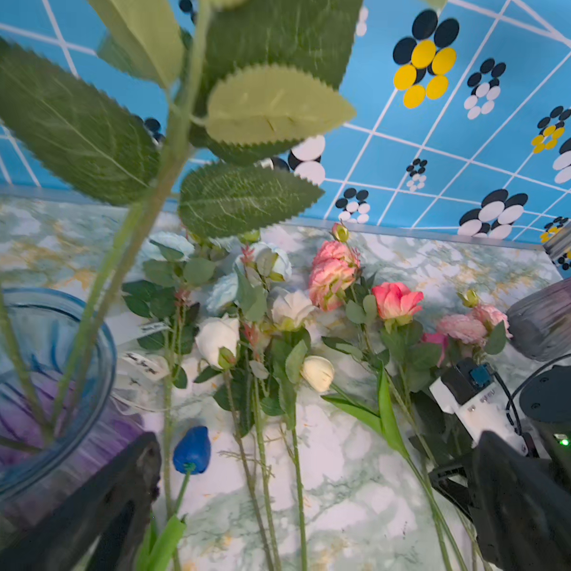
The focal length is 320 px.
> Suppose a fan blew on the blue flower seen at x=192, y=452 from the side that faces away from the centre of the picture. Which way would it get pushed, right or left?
Right.
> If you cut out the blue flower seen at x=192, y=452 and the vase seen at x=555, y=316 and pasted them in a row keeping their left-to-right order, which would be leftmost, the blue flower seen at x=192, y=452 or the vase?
The blue flower.
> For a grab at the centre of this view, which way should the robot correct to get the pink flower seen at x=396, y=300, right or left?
Right.
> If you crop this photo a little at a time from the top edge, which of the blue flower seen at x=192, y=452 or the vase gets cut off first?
The vase.
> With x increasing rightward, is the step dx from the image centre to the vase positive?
Yes.
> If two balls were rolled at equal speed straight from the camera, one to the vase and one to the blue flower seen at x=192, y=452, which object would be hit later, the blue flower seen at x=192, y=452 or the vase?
The vase.
